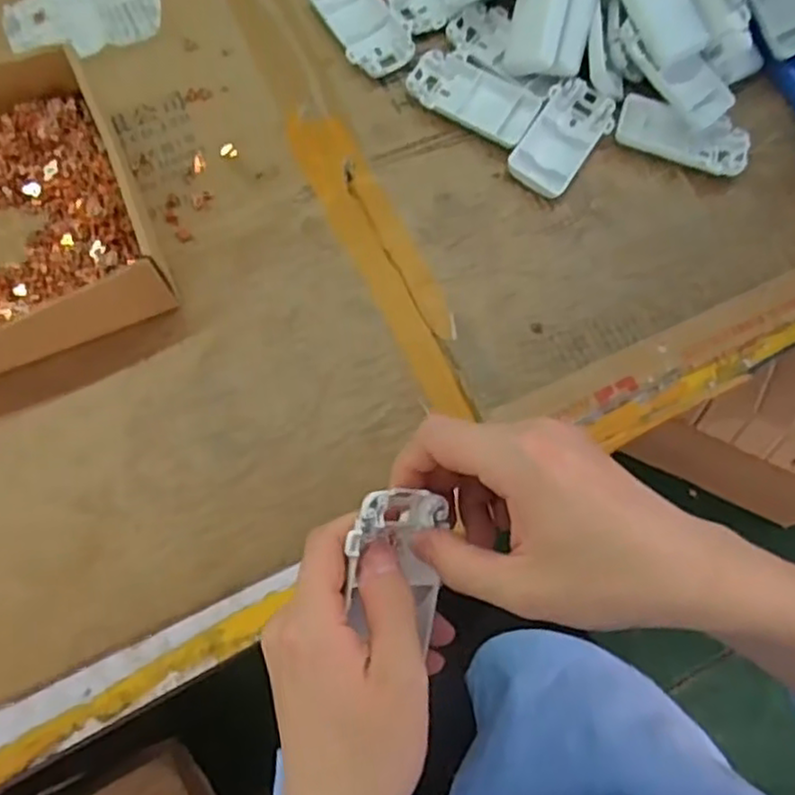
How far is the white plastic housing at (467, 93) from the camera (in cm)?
51.5
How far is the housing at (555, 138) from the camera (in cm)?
52.0
